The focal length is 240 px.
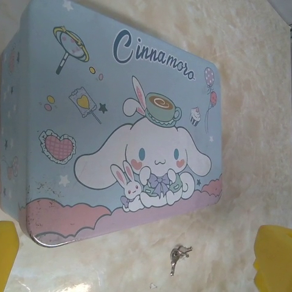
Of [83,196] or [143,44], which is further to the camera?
[143,44]

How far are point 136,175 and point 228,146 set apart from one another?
273 mm

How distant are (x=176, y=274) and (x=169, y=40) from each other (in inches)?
11.29

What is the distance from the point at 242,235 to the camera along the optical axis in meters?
0.410

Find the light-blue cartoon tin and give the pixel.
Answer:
(126, 121)

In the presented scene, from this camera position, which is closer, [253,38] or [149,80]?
[149,80]

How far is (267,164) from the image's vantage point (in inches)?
19.48

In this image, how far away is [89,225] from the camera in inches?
5.08

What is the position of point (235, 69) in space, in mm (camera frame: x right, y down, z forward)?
(153, -132, 417)

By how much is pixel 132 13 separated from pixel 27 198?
0.229m

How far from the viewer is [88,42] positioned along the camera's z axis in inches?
5.22

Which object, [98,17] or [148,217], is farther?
[148,217]

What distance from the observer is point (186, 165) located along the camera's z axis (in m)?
0.190

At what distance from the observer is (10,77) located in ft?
0.464

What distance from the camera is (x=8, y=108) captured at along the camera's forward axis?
14.3cm

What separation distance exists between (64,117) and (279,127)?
55.1 cm

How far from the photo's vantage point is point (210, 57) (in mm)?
364

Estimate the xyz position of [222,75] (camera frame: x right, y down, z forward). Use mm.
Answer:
(121, -111, 384)
